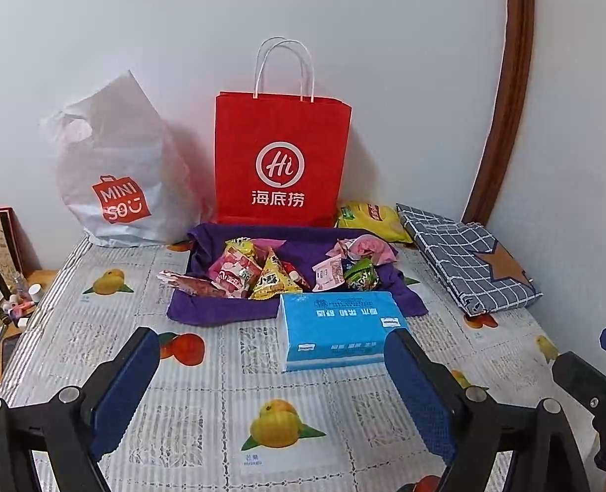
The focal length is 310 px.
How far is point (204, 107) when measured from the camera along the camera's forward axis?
0.52 meters

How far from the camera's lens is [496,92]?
23.60 inches

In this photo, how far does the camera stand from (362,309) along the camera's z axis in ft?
1.21

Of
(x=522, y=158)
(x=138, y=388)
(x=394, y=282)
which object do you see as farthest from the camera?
(x=522, y=158)

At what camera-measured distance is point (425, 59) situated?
0.54 m

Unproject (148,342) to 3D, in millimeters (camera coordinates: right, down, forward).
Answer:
(-55, 35, 95)

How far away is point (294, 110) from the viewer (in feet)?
1.53

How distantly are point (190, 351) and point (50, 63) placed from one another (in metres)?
0.63

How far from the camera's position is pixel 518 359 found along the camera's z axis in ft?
1.27

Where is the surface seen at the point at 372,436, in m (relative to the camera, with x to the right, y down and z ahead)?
(0.080, 0.205, 0.277)

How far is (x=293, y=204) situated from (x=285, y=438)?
0.40 meters

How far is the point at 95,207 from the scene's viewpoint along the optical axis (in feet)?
1.47

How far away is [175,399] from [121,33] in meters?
0.62

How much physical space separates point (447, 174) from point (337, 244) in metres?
0.40

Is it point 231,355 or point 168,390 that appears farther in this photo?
point 231,355

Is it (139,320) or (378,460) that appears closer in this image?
(378,460)

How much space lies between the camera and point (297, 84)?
1.759 feet
